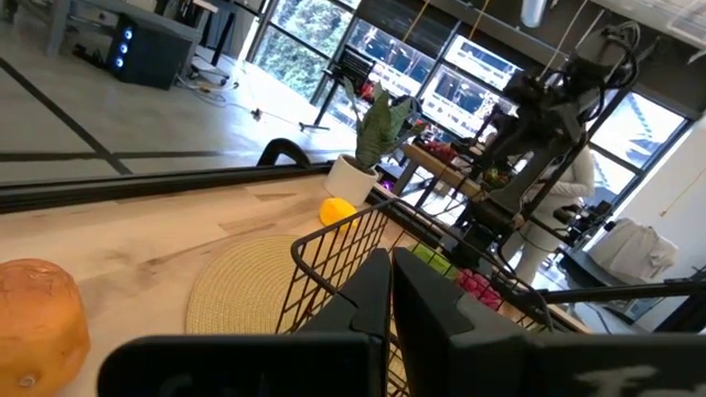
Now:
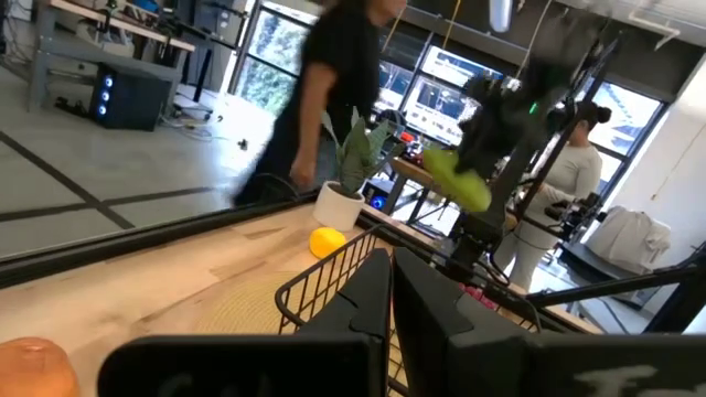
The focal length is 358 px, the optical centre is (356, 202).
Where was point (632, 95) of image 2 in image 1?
[656, 108]
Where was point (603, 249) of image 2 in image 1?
[605, 260]
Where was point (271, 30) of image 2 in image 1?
[296, 2]
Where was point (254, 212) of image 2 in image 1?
[267, 174]
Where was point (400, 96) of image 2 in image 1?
[419, 84]
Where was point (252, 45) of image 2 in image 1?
[274, 15]
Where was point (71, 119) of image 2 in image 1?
[87, 68]
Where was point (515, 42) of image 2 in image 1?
[544, 40]
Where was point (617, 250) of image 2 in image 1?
[618, 262]
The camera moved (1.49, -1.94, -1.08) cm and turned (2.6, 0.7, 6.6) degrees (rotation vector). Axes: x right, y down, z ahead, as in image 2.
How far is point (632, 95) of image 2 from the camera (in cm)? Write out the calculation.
In image 1: (656, 108)
Lens distortion: small
With the camera's turn undone = (656, 108) rotated by (-2.6, -0.7, -6.6) degrees = (633, 93)
Shift in y = 93 - 95 = -2 px, too small to triangulate
Depth by eye ~ 354.2 cm
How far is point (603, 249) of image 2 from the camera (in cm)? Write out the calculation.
In image 1: (605, 260)
Lens distortion: small
With the camera's turn undone = (605, 260) rotated by (-2.6, -0.7, -6.6) degrees = (606, 247)
Shift in x = 606 - 603 = 3 px, too small to triangulate
Depth by eye ~ 301.3 cm
